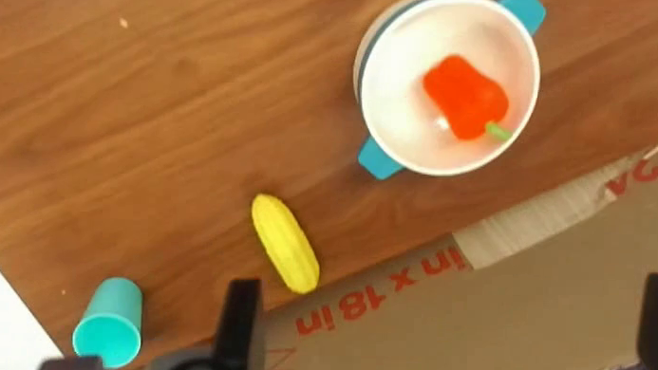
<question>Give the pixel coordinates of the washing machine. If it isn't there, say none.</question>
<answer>none</answer>
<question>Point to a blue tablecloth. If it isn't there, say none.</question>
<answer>none</answer>
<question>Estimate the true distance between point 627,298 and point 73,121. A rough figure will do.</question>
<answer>~42 cm</answer>
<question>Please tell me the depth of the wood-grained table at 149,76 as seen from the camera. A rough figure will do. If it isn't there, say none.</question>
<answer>Around 51 cm.</answer>
